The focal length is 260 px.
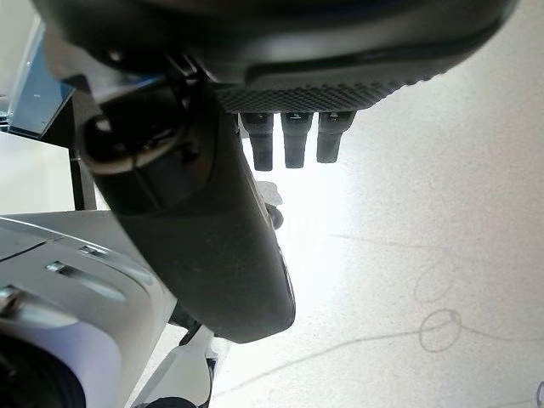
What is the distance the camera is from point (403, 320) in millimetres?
626

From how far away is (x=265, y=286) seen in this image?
0.275 feet

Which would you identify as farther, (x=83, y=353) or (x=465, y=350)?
(x=465, y=350)

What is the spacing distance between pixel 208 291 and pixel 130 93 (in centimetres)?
5.4

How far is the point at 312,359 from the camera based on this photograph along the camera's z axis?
25.70 inches

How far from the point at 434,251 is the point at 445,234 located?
48 mm

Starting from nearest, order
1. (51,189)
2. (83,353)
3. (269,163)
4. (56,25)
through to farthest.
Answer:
(56,25), (83,353), (269,163), (51,189)

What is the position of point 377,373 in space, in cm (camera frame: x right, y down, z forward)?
(26.3, 39.9, 63.4)

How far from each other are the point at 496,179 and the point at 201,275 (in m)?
0.772

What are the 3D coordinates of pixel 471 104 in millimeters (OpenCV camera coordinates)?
(479, -260, 612)

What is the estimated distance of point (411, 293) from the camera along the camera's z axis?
62.3cm

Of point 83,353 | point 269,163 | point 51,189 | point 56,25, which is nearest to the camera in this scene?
point 56,25

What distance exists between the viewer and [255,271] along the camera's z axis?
78 mm

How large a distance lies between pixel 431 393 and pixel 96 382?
783 millimetres

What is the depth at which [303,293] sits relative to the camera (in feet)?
2.144

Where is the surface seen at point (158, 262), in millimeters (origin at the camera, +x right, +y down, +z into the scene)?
(-29, 13, 65)

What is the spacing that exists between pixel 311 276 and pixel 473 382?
46.0 centimetres

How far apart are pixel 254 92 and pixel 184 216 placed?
0.115 ft

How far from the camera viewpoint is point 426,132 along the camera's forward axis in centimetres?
62.1

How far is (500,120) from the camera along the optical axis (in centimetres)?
60.3

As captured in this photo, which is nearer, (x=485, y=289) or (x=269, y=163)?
(x=269, y=163)

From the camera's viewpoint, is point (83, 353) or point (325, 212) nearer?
point (83, 353)

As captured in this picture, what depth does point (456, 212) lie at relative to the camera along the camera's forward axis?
0.612 meters
